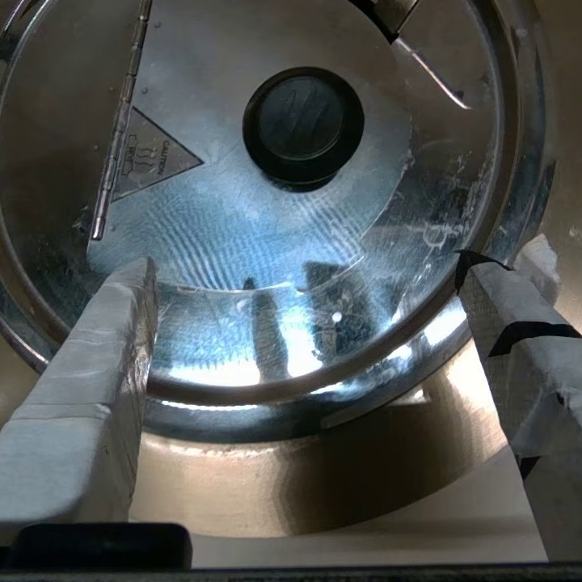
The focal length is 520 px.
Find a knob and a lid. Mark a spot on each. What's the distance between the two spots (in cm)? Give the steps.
Knob: at (303, 125), depth ~ 18.7 cm
Lid: at (235, 218), depth ~ 20.3 cm
Gap in the image plane ~ 4.0 cm
Depth gap = 20.3 - 18.7 = 1.6 cm
Straight-line distance = sqrt(gap in the image plane**2 + depth gap**2) = sqrt(4.0**2 + 1.6**2) = 4.3 cm
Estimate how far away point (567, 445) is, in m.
0.077
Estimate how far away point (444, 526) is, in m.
0.176
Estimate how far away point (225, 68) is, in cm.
21.1
